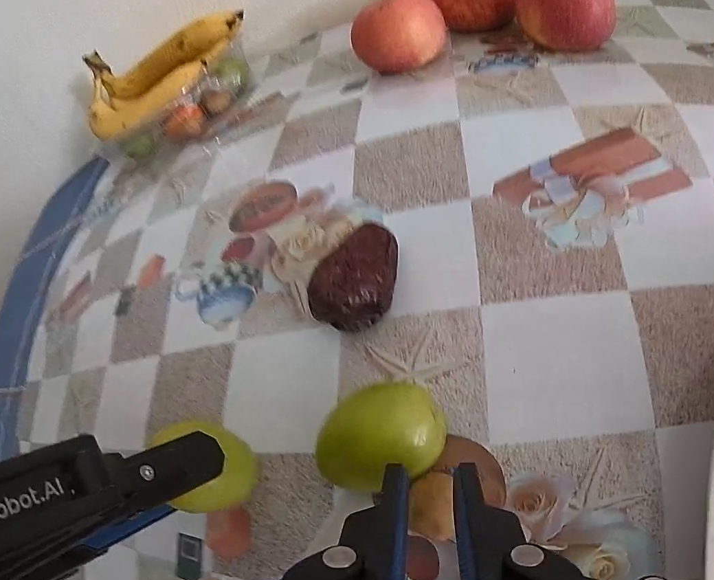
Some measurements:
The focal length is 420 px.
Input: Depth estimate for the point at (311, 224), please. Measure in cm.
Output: Close to 23.8 cm.
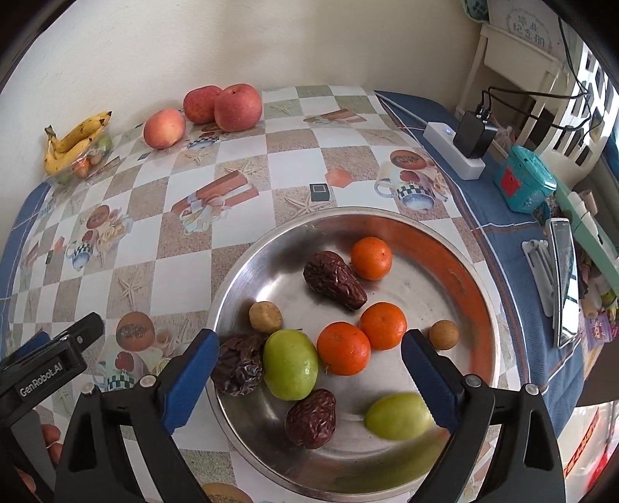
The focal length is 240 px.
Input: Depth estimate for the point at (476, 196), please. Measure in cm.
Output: Close to 24.6 cm.
